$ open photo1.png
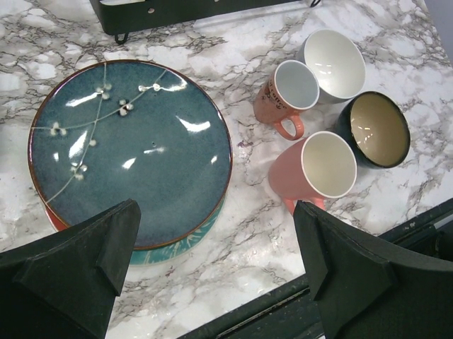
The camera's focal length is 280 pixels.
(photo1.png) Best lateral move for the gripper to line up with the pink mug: right.
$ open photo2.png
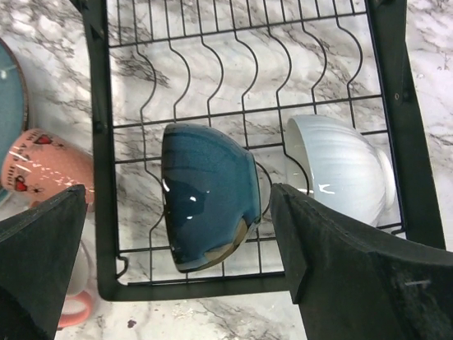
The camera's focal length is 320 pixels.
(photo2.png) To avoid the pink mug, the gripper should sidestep right.
